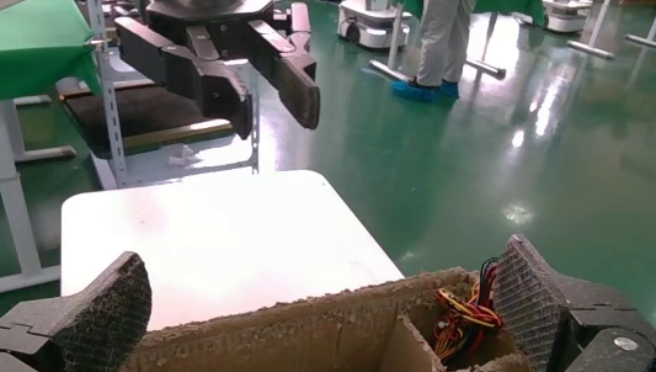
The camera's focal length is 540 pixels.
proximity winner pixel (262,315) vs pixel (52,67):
pixel (262,315)
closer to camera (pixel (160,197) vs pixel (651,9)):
pixel (160,197)
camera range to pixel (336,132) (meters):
3.17
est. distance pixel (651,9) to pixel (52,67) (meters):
7.59
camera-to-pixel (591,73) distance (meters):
4.52
